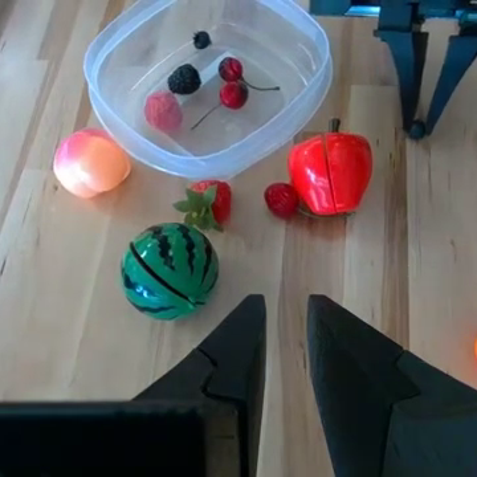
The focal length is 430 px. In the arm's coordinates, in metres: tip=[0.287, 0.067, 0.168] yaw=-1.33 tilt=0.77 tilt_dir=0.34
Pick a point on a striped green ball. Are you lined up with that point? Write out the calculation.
Striped green ball: at (170, 263)
Where the gripper would land if lowered vertically: (299, 386)
Error right in the image ≈ -0.072 m
Error up in the image ≈ 0.064 m
Image right, in the arm's axes = (cos(yaw), sin(yaw)) = (cos(-1.33), sin(-1.33)) = (0.238, -0.971)
Image up, in the arm's axes = (-sin(yaw), cos(yaw)) = (0.971, 0.238)
Move = error right × image right + error up × image up = -0.072 × (0.238, -0.971) + 0.064 × (0.971, 0.238) = (0.045, 0.085) m
Goal = tip + move = (0.287, 0.067) + (0.045, 0.085) = (0.332, 0.152) m
Distance to move = √(0.045² + 0.085²) = 0.096 m
Lined up (within 0.02 m)? 0.096 ≥ 0.02, so no
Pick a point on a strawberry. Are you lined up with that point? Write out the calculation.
Strawberry: at (206, 207)
Where the gripper would land if lowered vertically: (299, 386)
Error right in the image ≈ -0.060 m
Error up in the image ≈ 0.118 m
Image right, in the arm's axes = (cos(yaw), sin(yaw)) = (cos(-1.33), sin(-1.33)) = (0.238, -0.971)
Image up, in the arm's axes = (-sin(yaw), cos(yaw)) = (0.971, 0.238)
Move = error right × image right + error up × image up = -0.060 × (0.238, -0.971) + 0.118 × (0.971, 0.238) = (0.100, 0.086) m
Goal = tip + move = (0.287, 0.067) + (0.100, 0.086) = (0.387, 0.153) m
Distance to move = √(0.100² + 0.086²) = 0.132 m
Lined up (within 0.02 m)? 0.132 ≥ 0.02, so no
